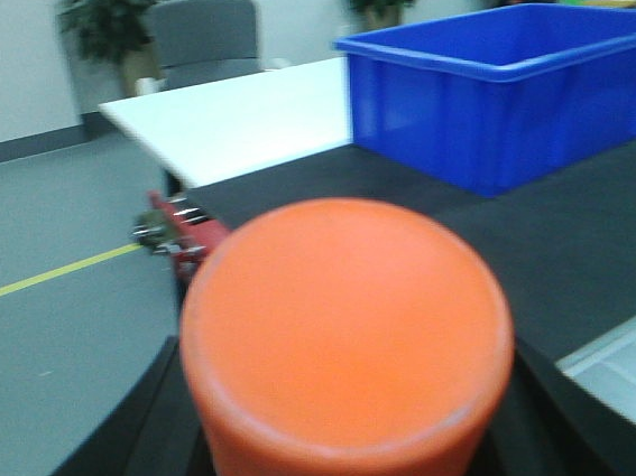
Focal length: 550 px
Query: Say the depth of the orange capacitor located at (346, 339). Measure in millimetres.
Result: about 78 millimetres
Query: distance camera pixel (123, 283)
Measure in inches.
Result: about 99.5 inches
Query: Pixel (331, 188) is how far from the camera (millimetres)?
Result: about 788 millimetres
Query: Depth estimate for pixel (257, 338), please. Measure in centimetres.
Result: about 7.8 centimetres
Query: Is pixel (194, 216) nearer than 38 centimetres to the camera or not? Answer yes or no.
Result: no
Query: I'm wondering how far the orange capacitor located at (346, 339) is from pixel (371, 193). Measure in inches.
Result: about 27.3 inches
